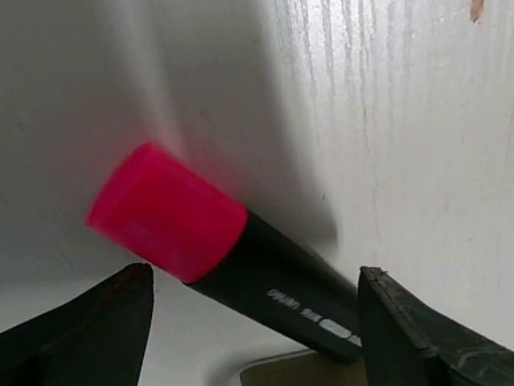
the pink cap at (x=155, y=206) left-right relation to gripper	left
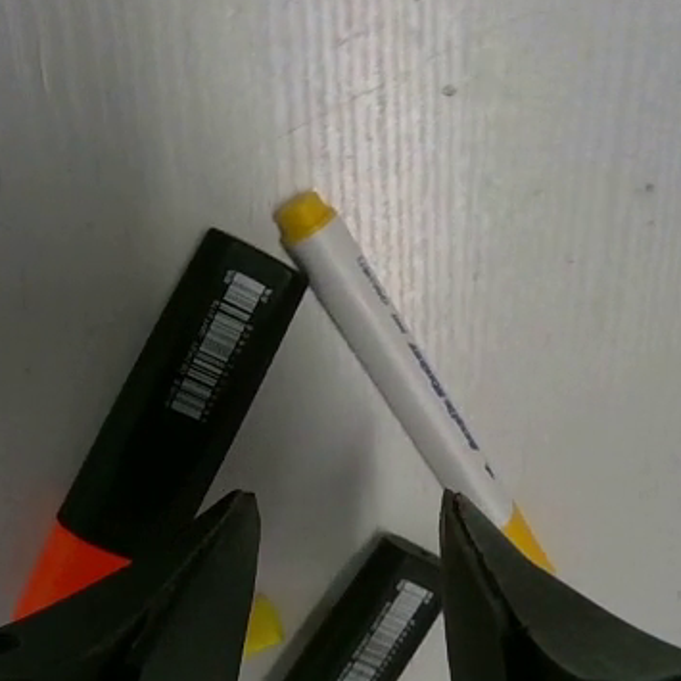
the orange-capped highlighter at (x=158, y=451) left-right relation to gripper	left
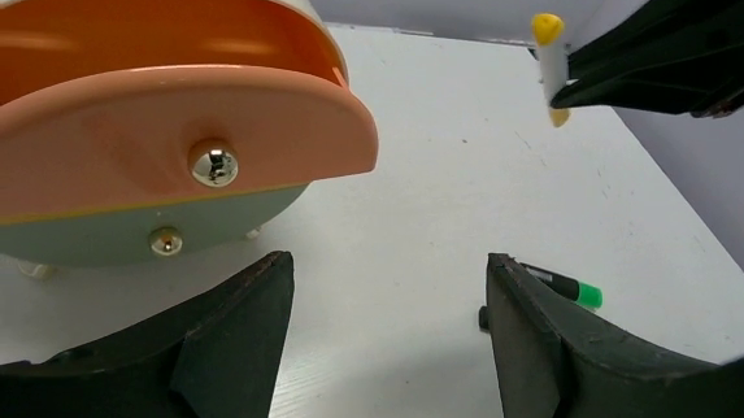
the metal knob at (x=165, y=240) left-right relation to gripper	left
